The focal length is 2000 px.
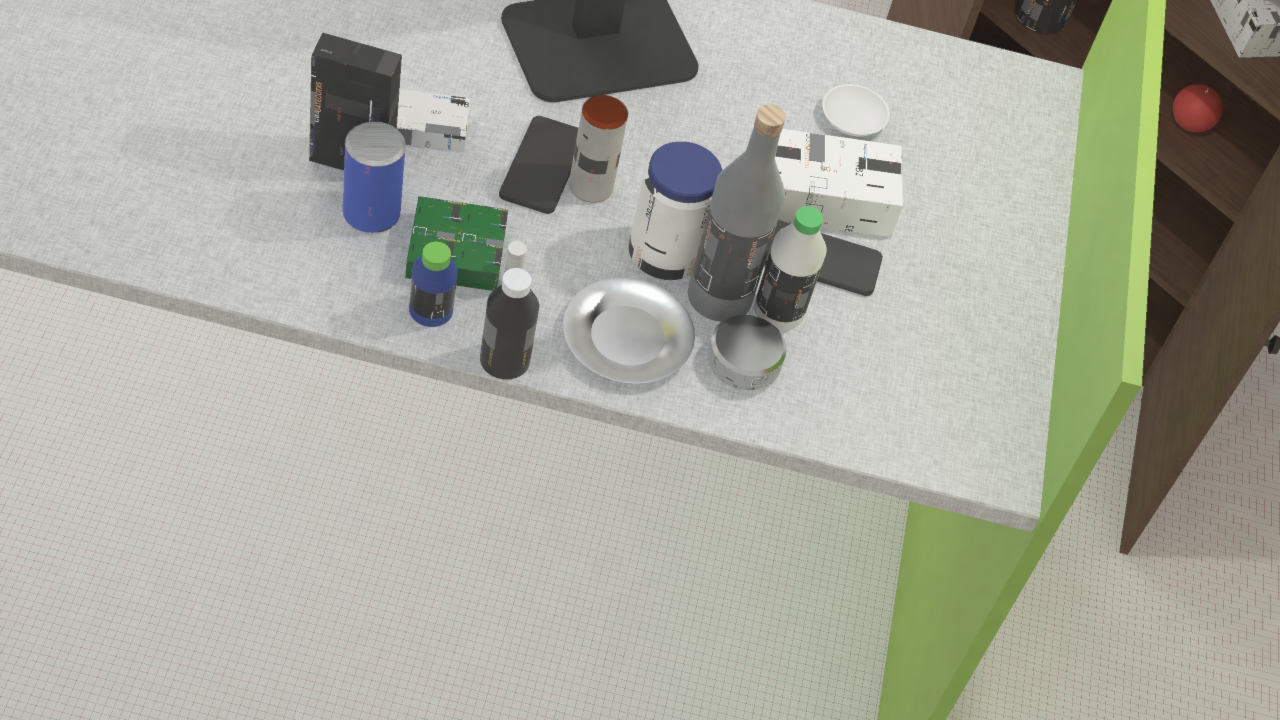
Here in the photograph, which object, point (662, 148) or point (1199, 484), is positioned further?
point (1199, 484)

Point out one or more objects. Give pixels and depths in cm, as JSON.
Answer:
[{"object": "can", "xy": [746, 352], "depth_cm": 221.5}, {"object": "jar", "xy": [673, 209], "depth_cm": 220.2}]

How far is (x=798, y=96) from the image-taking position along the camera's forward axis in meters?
2.52

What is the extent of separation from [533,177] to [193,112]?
406 millimetres

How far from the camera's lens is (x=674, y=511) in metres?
3.13

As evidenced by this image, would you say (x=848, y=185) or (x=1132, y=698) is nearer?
(x=848, y=185)

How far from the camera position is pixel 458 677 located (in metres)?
2.90

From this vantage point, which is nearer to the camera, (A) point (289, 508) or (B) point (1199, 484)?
(A) point (289, 508)

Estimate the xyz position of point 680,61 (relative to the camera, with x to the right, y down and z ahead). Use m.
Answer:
(0.051, -0.374, 2.508)

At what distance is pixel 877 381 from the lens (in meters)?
2.26

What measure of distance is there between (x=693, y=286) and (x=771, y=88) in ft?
1.22

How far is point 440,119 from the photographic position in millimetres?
2366

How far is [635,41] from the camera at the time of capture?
251.8cm

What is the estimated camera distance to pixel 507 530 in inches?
120.71

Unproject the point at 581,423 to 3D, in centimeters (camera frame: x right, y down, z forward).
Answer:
(-9.4, 10.2, 320.5)

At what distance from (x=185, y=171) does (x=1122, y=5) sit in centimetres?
114.8

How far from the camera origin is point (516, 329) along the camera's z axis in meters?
2.12

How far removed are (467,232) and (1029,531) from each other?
70.9cm
